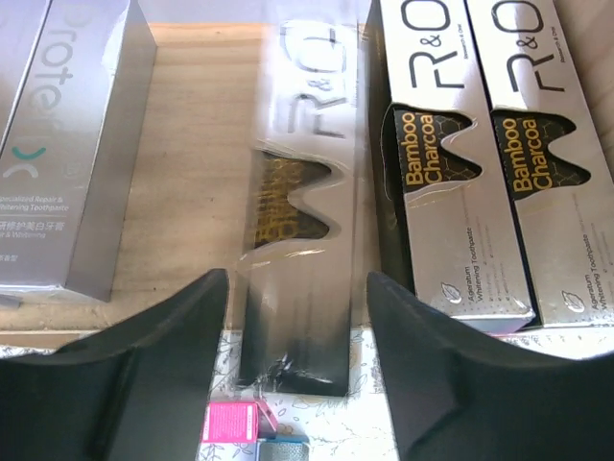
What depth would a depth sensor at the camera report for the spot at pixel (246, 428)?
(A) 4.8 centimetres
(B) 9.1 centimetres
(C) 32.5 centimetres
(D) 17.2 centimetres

C

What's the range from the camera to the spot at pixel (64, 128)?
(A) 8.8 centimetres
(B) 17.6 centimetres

B

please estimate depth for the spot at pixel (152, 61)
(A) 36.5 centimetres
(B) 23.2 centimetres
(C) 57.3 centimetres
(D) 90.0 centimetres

B

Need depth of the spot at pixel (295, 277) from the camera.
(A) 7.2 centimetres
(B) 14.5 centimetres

B

